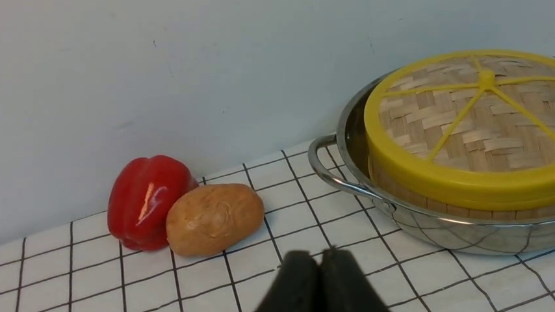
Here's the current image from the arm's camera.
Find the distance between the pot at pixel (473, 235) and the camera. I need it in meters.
0.448 m
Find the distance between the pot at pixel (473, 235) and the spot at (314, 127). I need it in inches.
11.3 in
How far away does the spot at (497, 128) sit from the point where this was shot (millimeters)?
476 mm
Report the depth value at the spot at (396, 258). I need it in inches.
20.1 in
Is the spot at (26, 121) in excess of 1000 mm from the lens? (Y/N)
N
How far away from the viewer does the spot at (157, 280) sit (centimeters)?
53.8 cm
